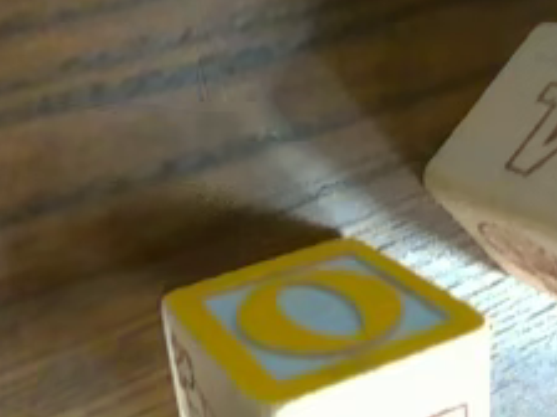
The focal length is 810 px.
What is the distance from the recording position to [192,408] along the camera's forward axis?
0.103 m

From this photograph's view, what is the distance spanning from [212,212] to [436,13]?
0.041m

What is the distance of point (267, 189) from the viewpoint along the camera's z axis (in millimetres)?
108

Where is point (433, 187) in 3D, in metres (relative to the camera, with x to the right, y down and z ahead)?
(0.022, -0.003, 0.119)

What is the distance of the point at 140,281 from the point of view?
10.3 cm

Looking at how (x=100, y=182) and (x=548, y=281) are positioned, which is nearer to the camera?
(x=100, y=182)

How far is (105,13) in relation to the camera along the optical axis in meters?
0.091

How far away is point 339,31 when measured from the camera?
106 millimetres

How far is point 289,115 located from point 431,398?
0.132 feet

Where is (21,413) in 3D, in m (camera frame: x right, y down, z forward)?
(-0.033, 0.026, 0.100)

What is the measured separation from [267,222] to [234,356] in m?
0.025

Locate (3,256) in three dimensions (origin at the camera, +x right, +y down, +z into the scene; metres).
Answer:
(-0.033, 0.006, 0.093)

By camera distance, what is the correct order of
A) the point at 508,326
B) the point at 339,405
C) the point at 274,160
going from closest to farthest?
the point at 339,405, the point at 274,160, the point at 508,326

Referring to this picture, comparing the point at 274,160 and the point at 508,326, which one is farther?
the point at 508,326

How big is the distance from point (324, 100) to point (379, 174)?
0.015 meters

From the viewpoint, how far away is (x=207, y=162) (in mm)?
103

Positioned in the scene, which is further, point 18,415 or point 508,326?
point 508,326

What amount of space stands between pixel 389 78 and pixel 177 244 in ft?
0.120

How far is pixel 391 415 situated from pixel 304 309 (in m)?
0.017

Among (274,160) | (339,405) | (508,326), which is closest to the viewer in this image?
(339,405)

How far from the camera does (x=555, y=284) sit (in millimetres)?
115

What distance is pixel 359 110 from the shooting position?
0.111 metres

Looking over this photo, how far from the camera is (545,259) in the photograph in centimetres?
11.0
